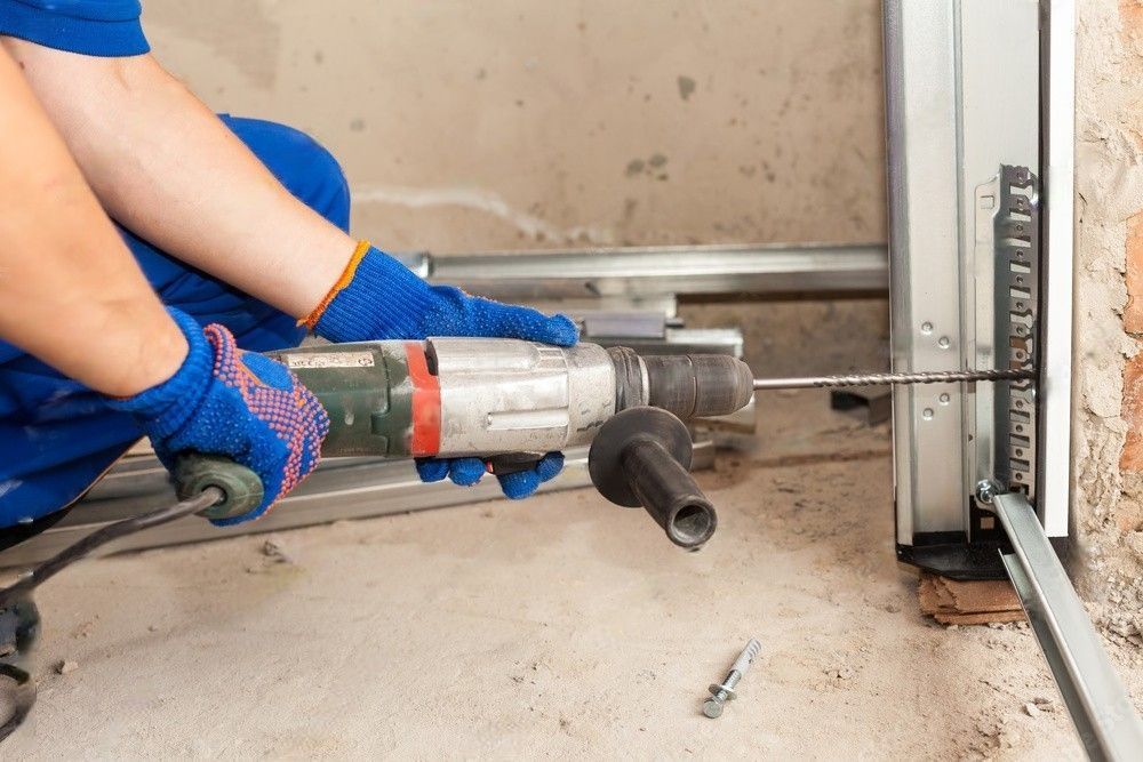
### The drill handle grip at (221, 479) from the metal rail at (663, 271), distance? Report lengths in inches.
I'd say 31.6 in.

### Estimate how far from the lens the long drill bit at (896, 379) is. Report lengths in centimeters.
Roughly 108.6 cm.

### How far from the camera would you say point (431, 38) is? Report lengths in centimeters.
Around 162.0 cm.

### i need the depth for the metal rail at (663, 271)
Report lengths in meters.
That's 1.615 m.

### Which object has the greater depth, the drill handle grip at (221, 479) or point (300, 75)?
The farther one is point (300, 75).

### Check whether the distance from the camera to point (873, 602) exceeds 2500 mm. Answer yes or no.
no

